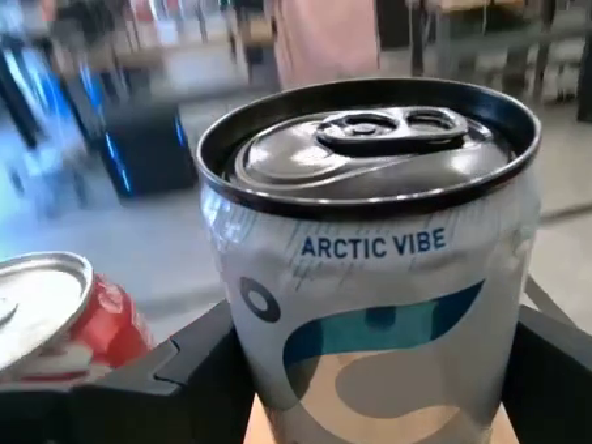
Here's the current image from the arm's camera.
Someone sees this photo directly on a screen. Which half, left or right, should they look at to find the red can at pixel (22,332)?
Left
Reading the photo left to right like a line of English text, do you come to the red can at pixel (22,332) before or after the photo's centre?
Before
